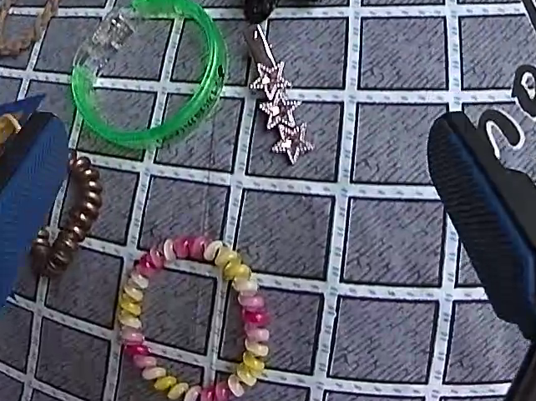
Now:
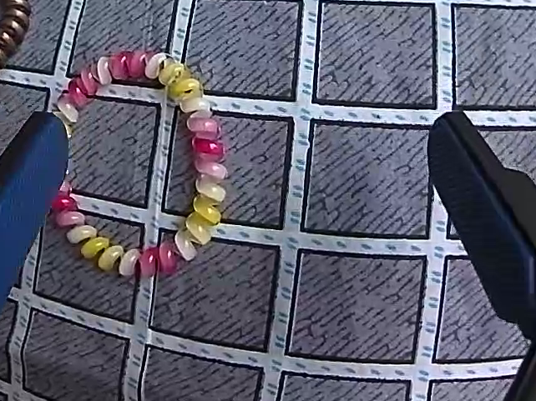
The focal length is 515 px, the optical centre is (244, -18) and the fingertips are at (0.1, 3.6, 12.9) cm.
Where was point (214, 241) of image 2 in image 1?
[258, 382]
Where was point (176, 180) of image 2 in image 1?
[229, 336]
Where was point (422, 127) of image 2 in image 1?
[427, 301]
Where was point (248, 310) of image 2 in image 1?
out of view
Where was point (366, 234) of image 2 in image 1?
[378, 380]
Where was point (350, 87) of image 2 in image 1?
[371, 270]
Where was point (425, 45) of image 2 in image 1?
[435, 235]
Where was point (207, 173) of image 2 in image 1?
[254, 337]
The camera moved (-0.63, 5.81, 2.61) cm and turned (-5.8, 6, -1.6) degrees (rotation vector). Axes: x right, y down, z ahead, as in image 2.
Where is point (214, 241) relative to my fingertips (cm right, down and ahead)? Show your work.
Same point in image 1: (258, 382)
Lens distortion: too large to triangulate
Depth by eye ≈ 13.9 cm
Right of the camera ≈ -0.9 cm
Down from the camera ≈ 7.7 cm
From the fingertips = (right, down, depth) - fingertips = (-0.9, 7.7, 13.9) - (0.1, 3.6, 12.9) = (-1.0, 4.1, 1.0) cm
Would closing now pinch that exact spot? no
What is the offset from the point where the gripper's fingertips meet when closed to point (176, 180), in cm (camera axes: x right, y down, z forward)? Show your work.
Same point in image 1: (229, 336)
Lens distortion: too large to triangulate
Depth by eye ≈ 14.9 cm
Right of the camera ≈ -2.1 cm
Down from the camera ≈ 6.1 cm
From the fingertips = (right, down, depth) - fingertips = (-2.1, 6.1, 14.9) - (0.1, 3.6, 12.9) = (-2.2, 2.5, 2.0) cm
Would closing now pinch that exact spot? no
